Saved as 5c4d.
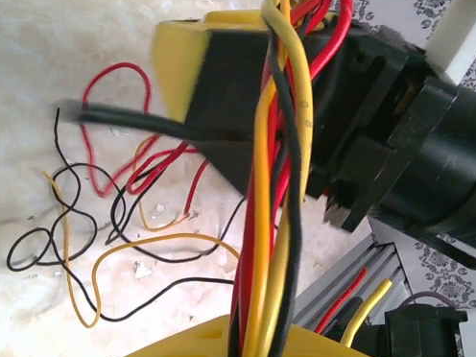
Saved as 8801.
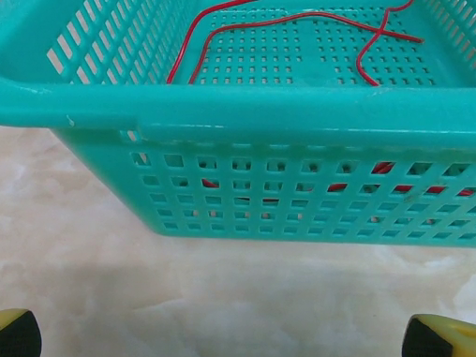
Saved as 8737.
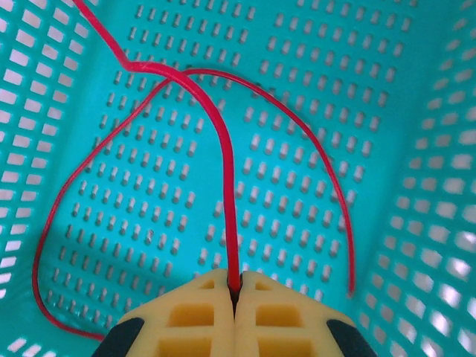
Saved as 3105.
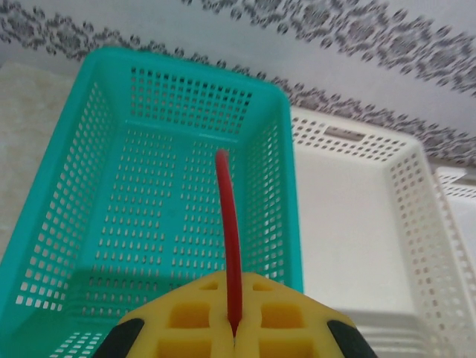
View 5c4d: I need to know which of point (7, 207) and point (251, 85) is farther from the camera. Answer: Point (7, 207) is further away.
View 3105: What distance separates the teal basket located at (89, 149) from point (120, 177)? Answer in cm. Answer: That's roughly 6.2 centimetres.
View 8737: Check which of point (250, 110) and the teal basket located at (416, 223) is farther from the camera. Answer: Point (250, 110) is further away.
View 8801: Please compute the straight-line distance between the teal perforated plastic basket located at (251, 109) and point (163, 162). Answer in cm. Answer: approx 4.3 centimetres
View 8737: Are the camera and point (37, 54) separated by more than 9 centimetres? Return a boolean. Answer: True
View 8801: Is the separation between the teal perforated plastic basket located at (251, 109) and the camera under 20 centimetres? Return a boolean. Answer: True
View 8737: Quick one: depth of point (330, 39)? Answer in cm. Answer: Point (330, 39) sits about 17.2 centimetres away.
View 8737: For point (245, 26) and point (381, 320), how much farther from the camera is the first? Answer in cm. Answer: Point (245, 26) sits 4.2 centimetres further back.
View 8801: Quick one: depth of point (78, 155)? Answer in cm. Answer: Around 11.2 centimetres.
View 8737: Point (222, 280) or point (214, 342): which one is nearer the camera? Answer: Point (214, 342) is in front.
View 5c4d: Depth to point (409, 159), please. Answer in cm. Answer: It's about 11.9 centimetres away.
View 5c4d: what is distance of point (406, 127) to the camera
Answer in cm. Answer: Around 11.6 centimetres.
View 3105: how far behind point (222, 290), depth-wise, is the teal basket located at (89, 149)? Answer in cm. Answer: About 26.8 centimetres further away.
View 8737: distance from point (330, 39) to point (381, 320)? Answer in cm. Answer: 15.4 centimetres or so.
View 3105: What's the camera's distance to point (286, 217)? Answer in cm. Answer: 32.2 centimetres.
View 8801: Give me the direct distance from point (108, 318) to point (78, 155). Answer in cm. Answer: Straight line: 8.0 centimetres.
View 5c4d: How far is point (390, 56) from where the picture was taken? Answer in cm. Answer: Around 11.6 centimetres.
